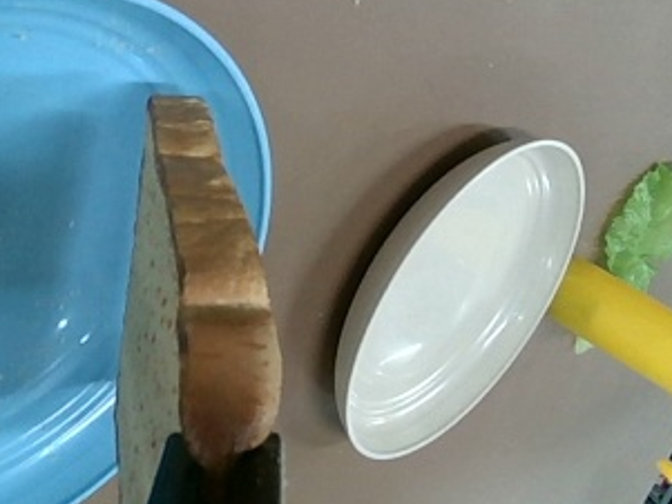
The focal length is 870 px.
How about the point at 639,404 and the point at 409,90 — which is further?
the point at 639,404

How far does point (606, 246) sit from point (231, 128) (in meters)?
0.47

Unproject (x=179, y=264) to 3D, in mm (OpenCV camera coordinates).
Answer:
(-26, 2, 142)

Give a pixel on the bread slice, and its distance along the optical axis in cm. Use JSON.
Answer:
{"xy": [208, 315], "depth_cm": 13.3}

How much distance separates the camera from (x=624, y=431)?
1.09 meters

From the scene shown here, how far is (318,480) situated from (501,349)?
0.15 metres

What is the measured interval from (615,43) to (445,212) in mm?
172

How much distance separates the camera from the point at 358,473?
562 mm

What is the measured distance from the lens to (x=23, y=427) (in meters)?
0.30

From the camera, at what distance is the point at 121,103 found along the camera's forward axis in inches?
10.45

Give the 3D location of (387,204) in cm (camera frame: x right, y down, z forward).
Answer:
(2.5, -2.4, 42.7)

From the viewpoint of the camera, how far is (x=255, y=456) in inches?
6.04

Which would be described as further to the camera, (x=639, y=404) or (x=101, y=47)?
(x=639, y=404)

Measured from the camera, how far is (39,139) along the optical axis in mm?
250

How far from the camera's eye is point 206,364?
0.436 ft

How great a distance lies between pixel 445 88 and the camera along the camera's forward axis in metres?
0.41

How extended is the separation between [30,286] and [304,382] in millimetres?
205

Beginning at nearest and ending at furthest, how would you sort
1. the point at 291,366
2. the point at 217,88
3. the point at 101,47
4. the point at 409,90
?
the point at 101,47
the point at 217,88
the point at 409,90
the point at 291,366
